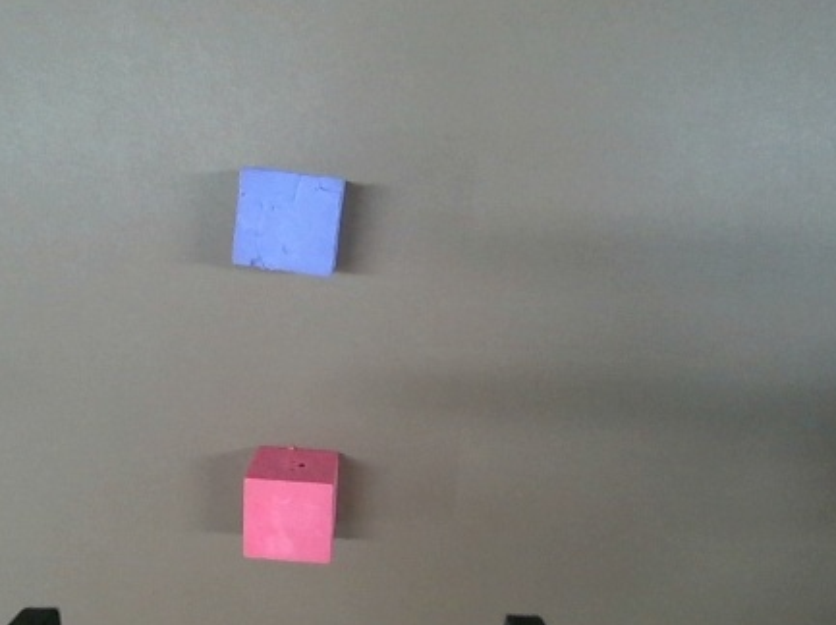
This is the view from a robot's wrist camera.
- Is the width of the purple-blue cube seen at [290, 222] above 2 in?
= yes
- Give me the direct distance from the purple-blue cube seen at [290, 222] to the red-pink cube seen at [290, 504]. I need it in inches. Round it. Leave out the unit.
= 7
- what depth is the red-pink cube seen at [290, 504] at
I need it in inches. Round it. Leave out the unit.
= 20
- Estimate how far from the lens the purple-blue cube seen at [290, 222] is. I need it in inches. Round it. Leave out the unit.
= 18
